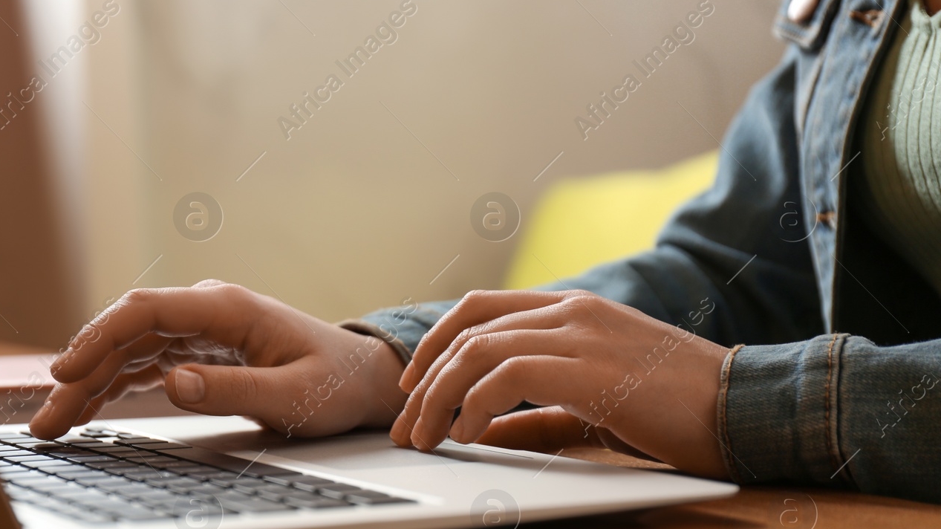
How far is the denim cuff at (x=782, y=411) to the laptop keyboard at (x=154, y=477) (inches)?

12.8

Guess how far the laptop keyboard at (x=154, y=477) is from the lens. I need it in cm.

52.9

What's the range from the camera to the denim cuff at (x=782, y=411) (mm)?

604

